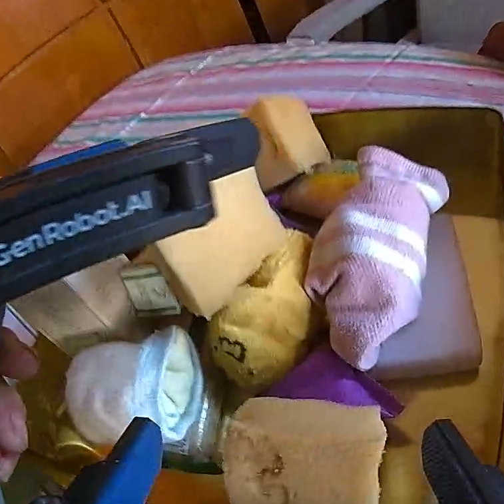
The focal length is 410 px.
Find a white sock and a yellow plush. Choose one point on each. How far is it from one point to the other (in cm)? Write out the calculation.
White sock: pixel (132, 385), depth ≈ 16.8 cm
Yellow plush: pixel (259, 325), depth ≈ 18.1 cm
Difference in the image plane ≈ 6.1 cm
Depth difference = 18.1 - 16.8 = 1.3 cm
Straight-line distance = sqrt(difference in the image plane^2 + depth difference^2) = sqrt(6.1^2 + 1.3^2) = 6.2 cm
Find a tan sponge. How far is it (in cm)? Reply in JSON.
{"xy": [313, 479], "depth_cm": 12.1}
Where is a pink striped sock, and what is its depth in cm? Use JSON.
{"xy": [377, 258], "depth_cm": 16.4}
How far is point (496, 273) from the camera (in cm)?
21.0
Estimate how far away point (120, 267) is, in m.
0.217
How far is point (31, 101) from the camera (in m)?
0.628
